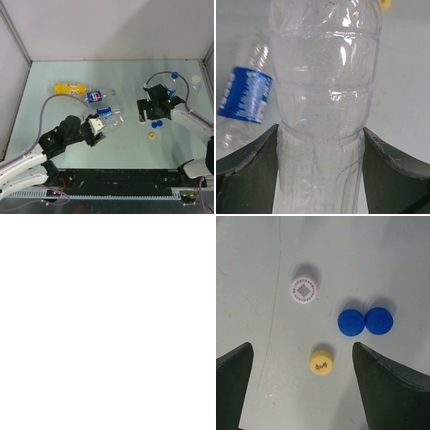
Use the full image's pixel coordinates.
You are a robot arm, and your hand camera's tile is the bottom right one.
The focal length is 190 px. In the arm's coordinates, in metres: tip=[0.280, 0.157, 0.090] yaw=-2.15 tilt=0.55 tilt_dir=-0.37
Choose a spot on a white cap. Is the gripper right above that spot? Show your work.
White cap: pixel (304, 289)
Where the gripper would land: (311, 314)
Gap right in the image ≈ -0.007 m
Gap up in the image ≈ 0.031 m
Image right, in the arm's axes = (cos(yaw), sin(yaw)) = (cos(-2.15), sin(-2.15)) = (-0.547, -0.837)
Image up, in the arm's axes = (-sin(yaw), cos(yaw)) = (0.837, -0.547)
Move = gap right × image right + gap up × image up = -0.007 × (-0.547, -0.837) + 0.031 × (0.837, -0.547) = (0.030, -0.011) m
Goal = tip + move = (0.280, 0.157) + (0.030, -0.011) = (0.310, 0.146) m
Distance to move = √(0.030² + (-0.011)²) = 0.032 m
Lined up (within 0.02 m)? 0.032 ≥ 0.02, so no
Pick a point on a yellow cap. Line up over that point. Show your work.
Yellow cap: pixel (321, 362)
Where the gripper would land: (311, 314)
Gap right in the image ≈ 0.013 m
Gap up in the image ≈ -0.058 m
Image right, in the arm's axes = (cos(yaw), sin(yaw)) = (cos(-2.15), sin(-2.15)) = (-0.547, -0.837)
Image up, in the arm's axes = (-sin(yaw), cos(yaw)) = (0.837, -0.547)
Move = gap right × image right + gap up × image up = 0.013 × (-0.547, -0.837) + (-0.058) × (0.837, -0.547) = (-0.056, 0.021) m
Goal = tip + move = (0.280, 0.157) + (-0.056, 0.021) = (0.224, 0.178) m
Distance to move = √((-0.056)² + 0.021²) = 0.060 m
Lined up before moving (within 0.02 m)? 0.060 ≥ 0.02, so no
